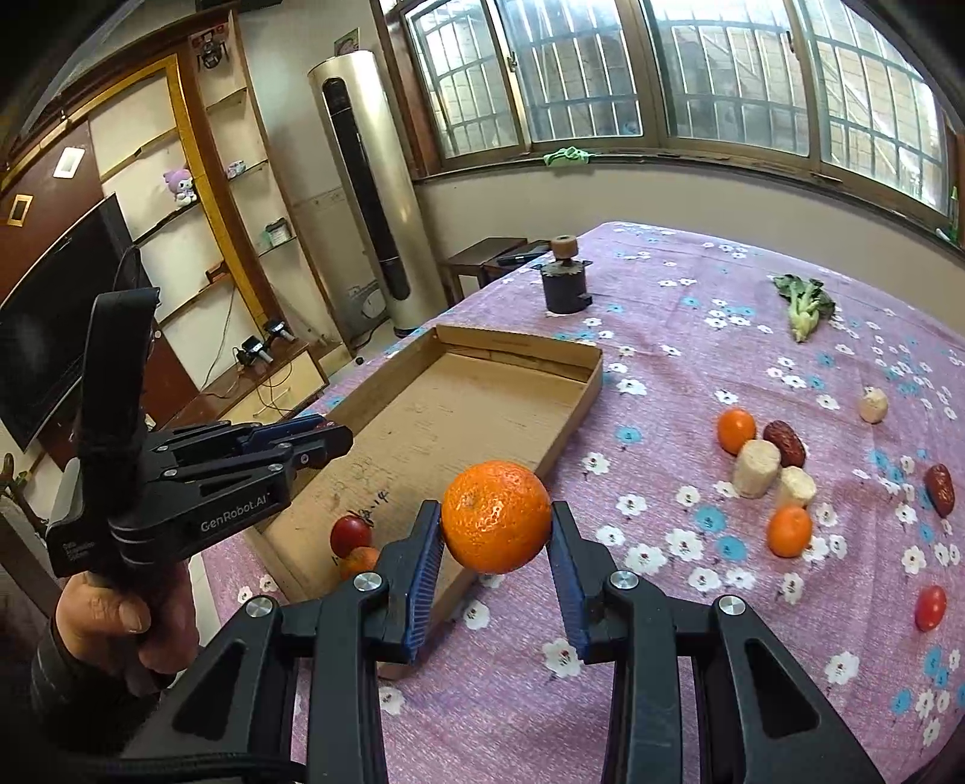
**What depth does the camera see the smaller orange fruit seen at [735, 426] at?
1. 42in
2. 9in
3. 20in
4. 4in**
2. 9in

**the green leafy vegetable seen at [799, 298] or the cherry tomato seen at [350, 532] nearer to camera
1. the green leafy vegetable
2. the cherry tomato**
2. the cherry tomato

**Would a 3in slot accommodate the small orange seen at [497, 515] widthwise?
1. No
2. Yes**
2. Yes

